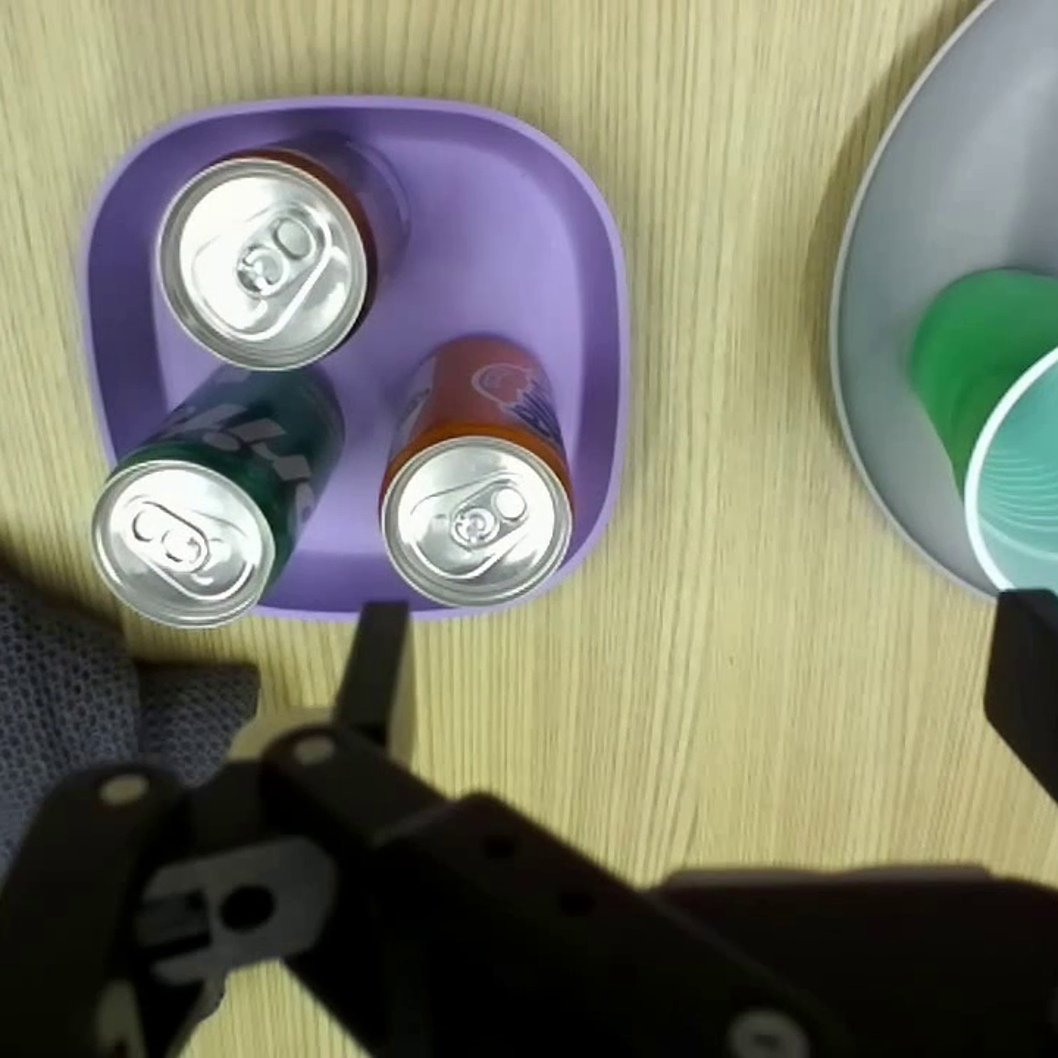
Q: i need the depth for the can at (473, 490)
(a) 295 mm (b) 1126 mm (c) 2199 mm (d) 576 mm
A: a
Q: how far away is the tray at (507, 269) from the camera in this shot
(a) 1073 mm (b) 223 mm (c) 376 mm (d) 635 mm
A: c
Q: Not the length, the width: how wide is the can at (473, 490)?
(a) 30 mm (b) 18 mm (c) 11 mm (d) 50 mm
A: d
Q: How far is the can at (473, 490) to the tray at (507, 269)?
(a) 201 mm (b) 114 mm
A: b
